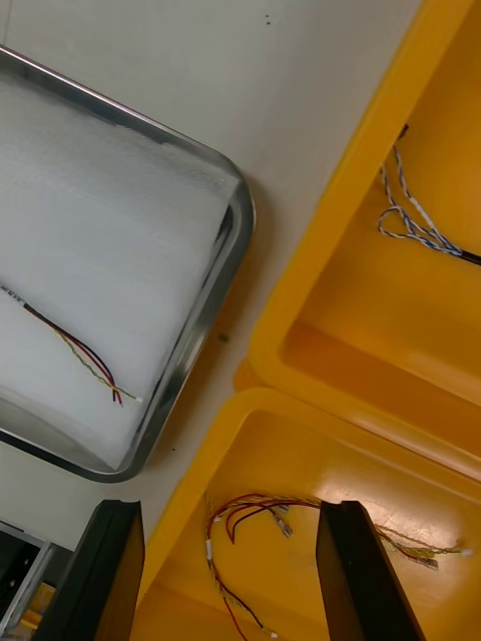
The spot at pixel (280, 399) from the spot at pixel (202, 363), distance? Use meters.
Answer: 0.089
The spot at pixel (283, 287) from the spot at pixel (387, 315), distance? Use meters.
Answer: 0.101
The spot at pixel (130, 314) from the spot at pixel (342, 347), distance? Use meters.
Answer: 0.147
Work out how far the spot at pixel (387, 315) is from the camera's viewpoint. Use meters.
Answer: 0.259
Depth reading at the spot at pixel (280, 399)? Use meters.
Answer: 0.218
